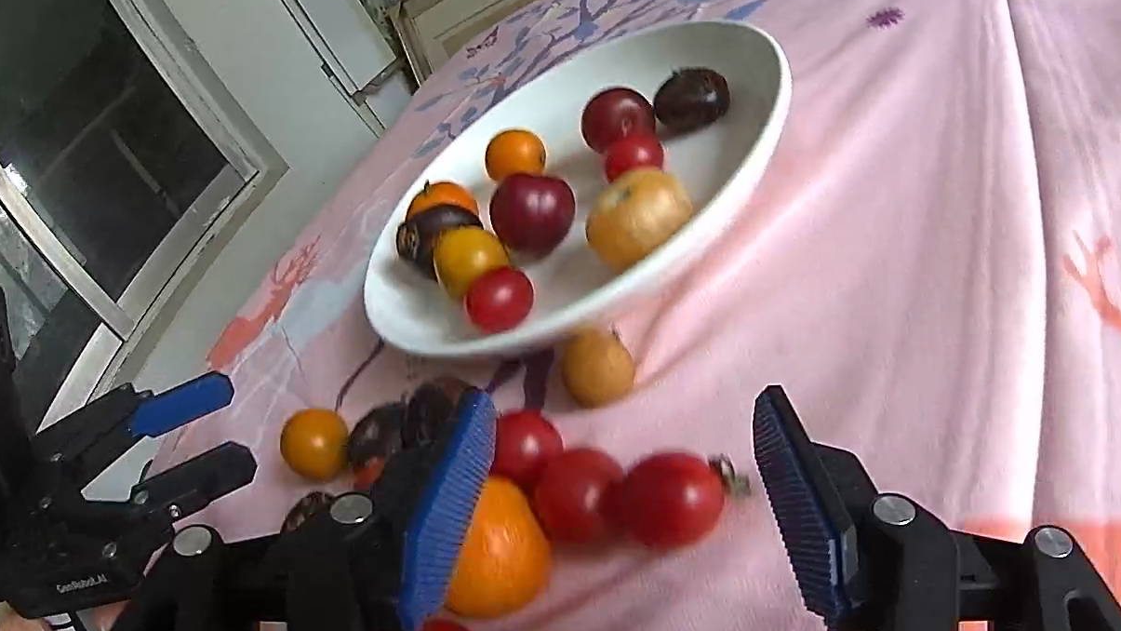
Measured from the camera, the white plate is 28 cm away.
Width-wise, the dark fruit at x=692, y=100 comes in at 4 cm.
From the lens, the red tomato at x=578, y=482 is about 16 cm away.
